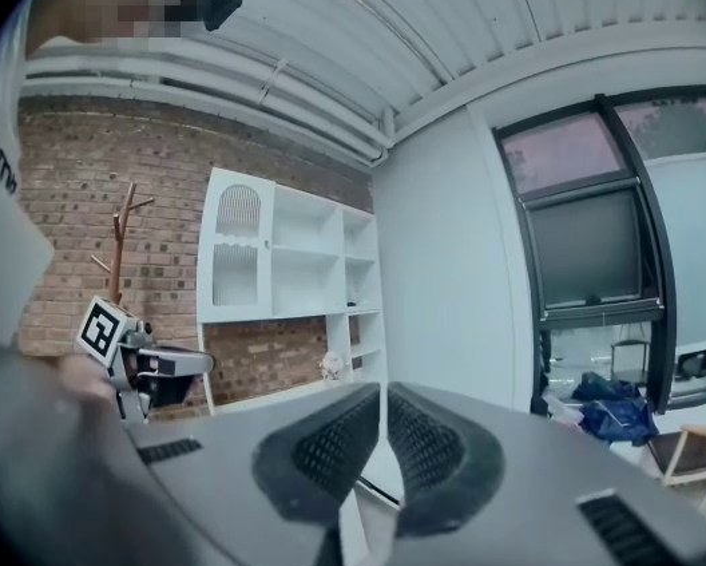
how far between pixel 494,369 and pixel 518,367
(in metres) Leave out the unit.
0.151

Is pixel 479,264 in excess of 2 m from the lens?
no

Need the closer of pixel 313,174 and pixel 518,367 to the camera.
pixel 518,367

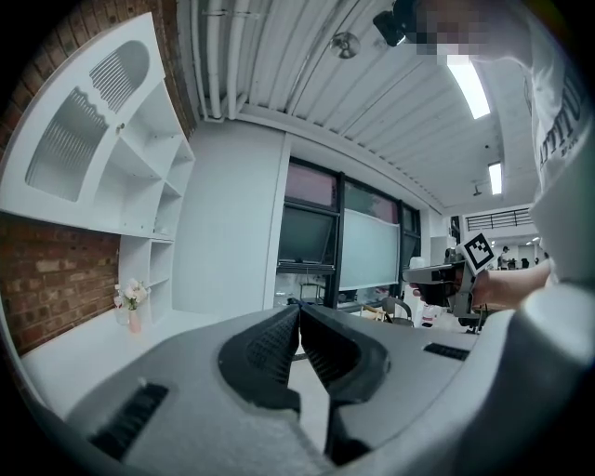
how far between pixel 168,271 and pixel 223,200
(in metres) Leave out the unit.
0.779

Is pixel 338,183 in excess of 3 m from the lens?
no

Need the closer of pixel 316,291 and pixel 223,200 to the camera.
pixel 223,200

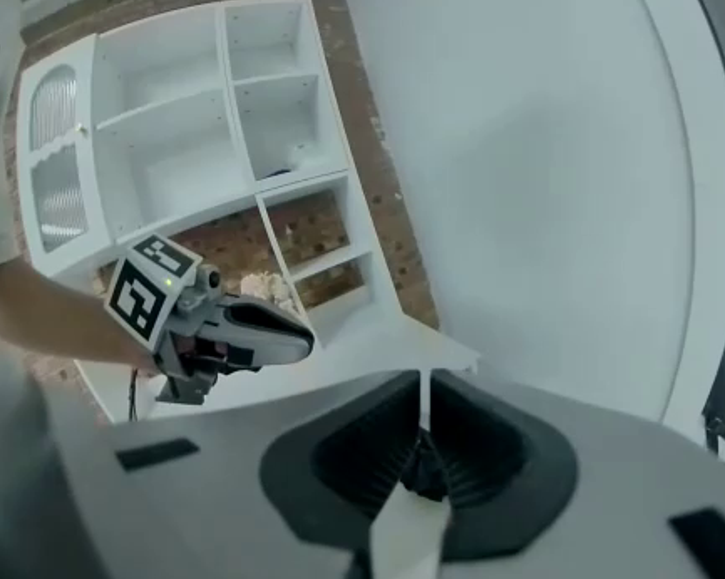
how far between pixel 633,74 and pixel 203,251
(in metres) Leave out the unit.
1.312

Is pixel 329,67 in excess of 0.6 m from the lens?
yes

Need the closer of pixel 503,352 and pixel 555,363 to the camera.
pixel 555,363

